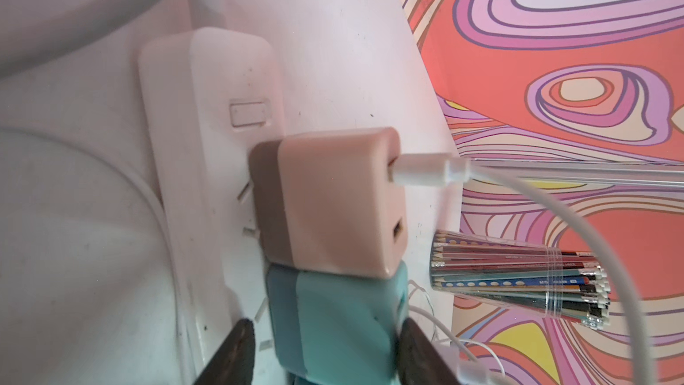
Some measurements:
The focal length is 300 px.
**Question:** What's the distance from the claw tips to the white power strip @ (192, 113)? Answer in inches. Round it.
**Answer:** 3 inches

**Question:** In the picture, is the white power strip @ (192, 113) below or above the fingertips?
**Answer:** above

